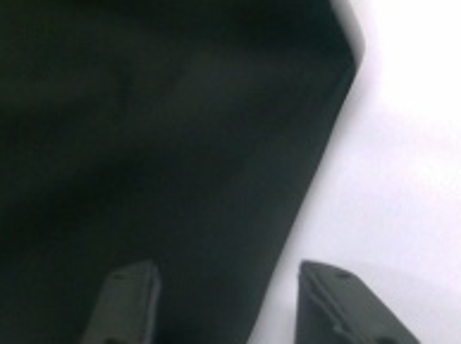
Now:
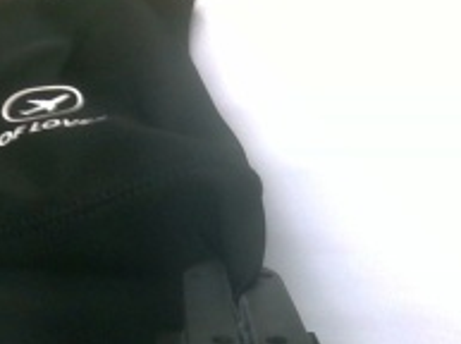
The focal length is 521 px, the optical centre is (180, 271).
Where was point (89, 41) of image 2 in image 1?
out of view
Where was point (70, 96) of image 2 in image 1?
out of view
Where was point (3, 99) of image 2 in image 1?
out of view
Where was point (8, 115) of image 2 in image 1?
out of view
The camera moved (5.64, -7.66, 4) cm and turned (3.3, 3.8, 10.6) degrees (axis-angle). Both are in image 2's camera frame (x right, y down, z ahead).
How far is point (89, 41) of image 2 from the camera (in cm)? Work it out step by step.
Same point in image 1: out of view, so can't triangulate
Depth by eye ≈ 19.9 cm
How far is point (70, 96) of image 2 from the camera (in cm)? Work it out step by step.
Same point in image 1: out of view, so can't triangulate
Depth by eye ≈ 18.1 cm
